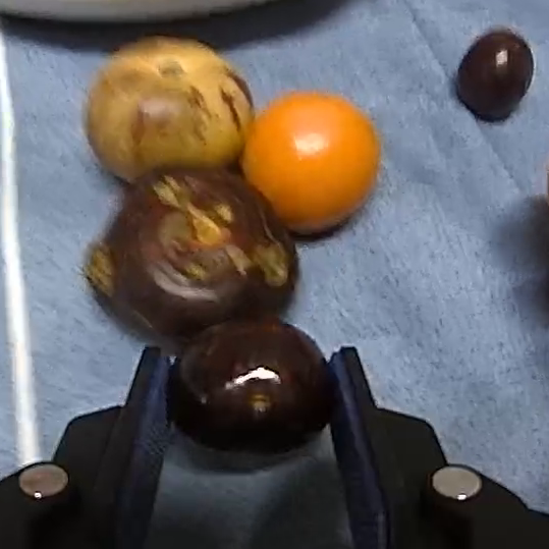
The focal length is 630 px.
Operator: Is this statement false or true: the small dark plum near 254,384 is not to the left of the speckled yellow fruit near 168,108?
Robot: true
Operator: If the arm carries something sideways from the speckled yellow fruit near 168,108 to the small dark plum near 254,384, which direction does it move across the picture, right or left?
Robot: right
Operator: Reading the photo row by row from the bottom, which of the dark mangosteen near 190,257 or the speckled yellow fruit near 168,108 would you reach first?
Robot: the dark mangosteen
